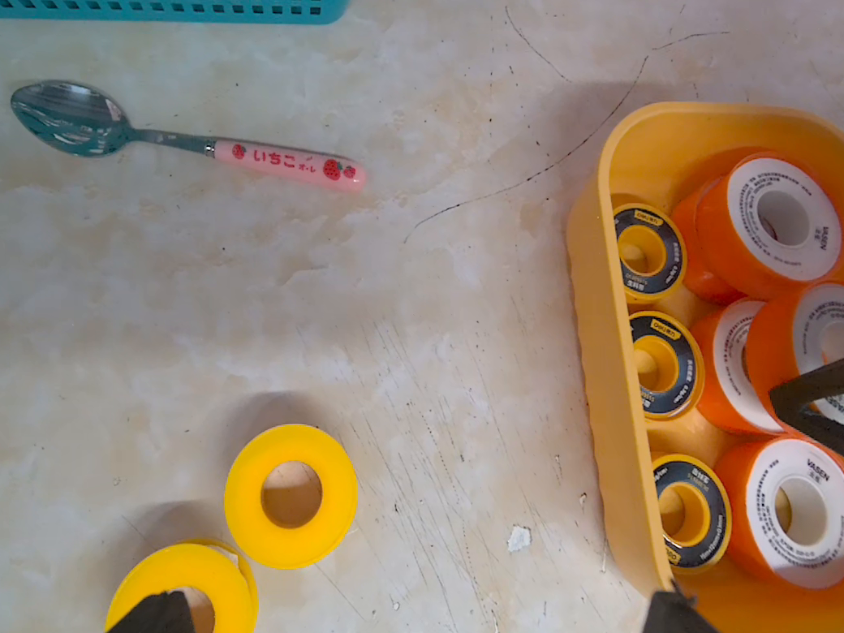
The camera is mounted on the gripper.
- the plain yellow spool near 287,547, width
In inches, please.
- ~2.2 in
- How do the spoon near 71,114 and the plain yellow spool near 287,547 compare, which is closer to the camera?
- the plain yellow spool
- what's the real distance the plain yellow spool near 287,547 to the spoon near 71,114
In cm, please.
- ~22.2 cm
